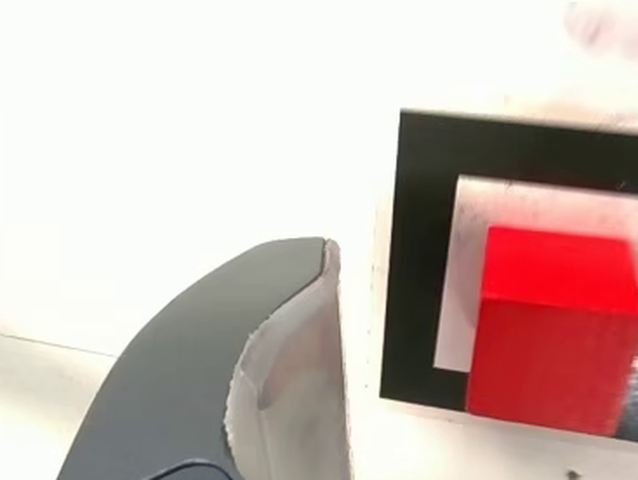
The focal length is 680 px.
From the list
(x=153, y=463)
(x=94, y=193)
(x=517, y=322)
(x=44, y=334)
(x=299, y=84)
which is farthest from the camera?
(x=44, y=334)

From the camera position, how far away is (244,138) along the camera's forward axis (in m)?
0.210

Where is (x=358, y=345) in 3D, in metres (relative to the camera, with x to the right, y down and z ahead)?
(0.014, 0.037, 0.235)

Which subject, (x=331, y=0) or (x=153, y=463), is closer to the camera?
(x=153, y=463)

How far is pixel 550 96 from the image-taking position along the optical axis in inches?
7.13

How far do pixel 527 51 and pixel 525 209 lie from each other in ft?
0.145

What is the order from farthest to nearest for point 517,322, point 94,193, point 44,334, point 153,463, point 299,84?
1. point 44,334
2. point 94,193
3. point 299,84
4. point 517,322
5. point 153,463

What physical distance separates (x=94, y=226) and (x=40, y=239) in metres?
0.025

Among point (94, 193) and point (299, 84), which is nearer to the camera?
point (299, 84)

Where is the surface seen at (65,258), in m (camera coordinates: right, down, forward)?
(-0.093, 0.007, 0.252)

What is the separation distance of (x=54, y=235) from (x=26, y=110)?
1.80 inches

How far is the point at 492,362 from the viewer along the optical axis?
0.178 meters

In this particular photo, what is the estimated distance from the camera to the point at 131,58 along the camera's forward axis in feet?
0.681

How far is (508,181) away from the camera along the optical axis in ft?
0.638

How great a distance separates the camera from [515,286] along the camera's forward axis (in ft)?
0.571

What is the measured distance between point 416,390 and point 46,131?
0.501 ft

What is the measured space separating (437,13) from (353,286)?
8.8 centimetres

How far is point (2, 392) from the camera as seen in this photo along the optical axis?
299 mm

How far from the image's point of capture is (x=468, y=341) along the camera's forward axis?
22.3cm

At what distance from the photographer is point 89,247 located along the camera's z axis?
246mm

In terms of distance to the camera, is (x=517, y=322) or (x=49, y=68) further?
(x=49, y=68)

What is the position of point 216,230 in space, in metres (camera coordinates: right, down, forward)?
(-0.034, -0.003, 0.228)

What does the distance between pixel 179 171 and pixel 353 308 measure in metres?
0.072
